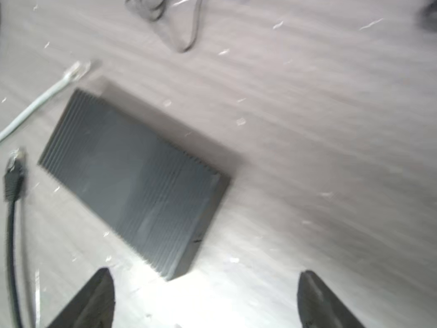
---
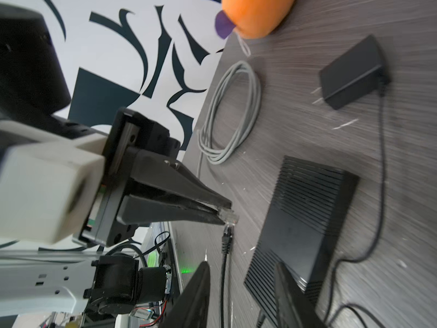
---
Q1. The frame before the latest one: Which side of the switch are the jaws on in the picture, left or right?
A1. right

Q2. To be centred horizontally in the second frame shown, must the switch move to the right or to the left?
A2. left

